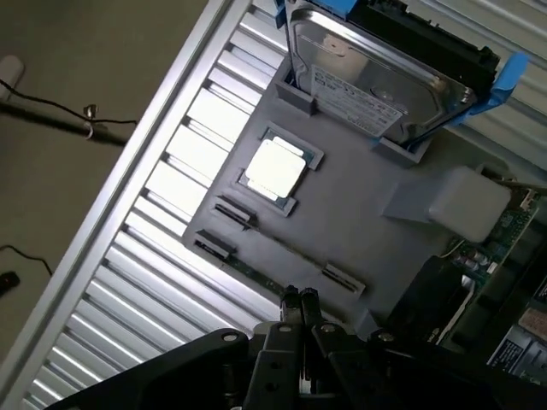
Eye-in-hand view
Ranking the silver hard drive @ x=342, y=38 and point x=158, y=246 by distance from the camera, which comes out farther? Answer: Between the silver hard drive @ x=342, y=38 and point x=158, y=246, the one lying at greater depth is point x=158, y=246.
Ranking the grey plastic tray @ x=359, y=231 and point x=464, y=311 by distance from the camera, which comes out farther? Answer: Between the grey plastic tray @ x=359, y=231 and point x=464, y=311, the one lying at greater depth is the grey plastic tray @ x=359, y=231.
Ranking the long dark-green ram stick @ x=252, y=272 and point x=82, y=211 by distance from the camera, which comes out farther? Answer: Between the long dark-green ram stick @ x=252, y=272 and point x=82, y=211, the one lying at greater depth is point x=82, y=211.
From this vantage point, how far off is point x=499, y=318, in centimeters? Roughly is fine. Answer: Point x=499, y=318 is at a depth of 28 centimeters.
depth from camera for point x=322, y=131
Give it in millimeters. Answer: Point x=322, y=131 lies at roughly 294 millimeters from the camera.
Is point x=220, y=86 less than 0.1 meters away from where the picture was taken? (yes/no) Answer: no
